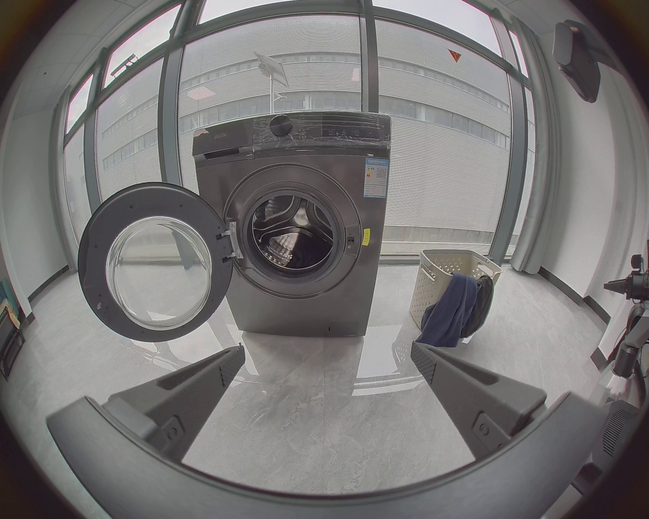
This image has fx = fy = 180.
**Camera distance of pixel 355,376? Give it in mm. Answer in JSON.**
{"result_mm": 586}

**Camera distance of pixel 453,151? Give it in mm. Answer in JSON.**
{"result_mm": 1058}

**Camera distance of pixel 233,284? Give it in mm. Answer in JSON.**
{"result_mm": 633}

**Camera distance of pixel 427,133? Give it in mm. Answer in JSON.**
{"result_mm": 1010}

**Camera distance of pixel 343,330? Give it in mm. Answer in JSON.**
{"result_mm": 725}

**Camera distance of pixel 414,242? Give it in mm. Answer in JSON.**
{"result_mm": 1415}

